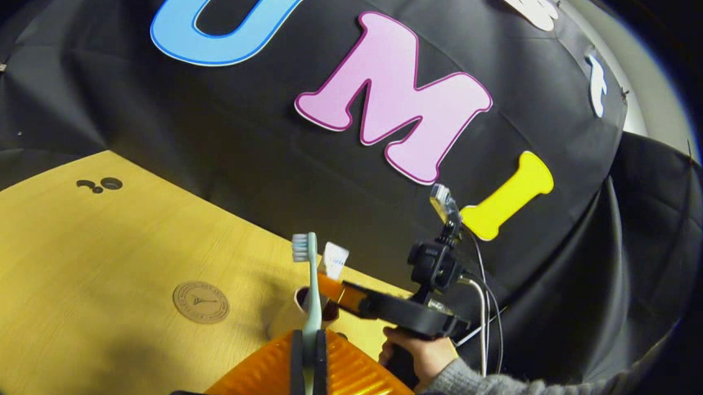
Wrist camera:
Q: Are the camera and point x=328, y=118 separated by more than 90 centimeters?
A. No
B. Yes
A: A.
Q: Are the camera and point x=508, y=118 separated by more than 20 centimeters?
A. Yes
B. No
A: A.
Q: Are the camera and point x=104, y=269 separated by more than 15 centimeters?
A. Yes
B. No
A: A.
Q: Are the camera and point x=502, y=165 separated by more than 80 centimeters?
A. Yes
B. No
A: B.
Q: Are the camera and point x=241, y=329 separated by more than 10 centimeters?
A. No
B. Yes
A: B.
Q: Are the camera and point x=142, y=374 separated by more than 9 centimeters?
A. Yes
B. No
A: A.
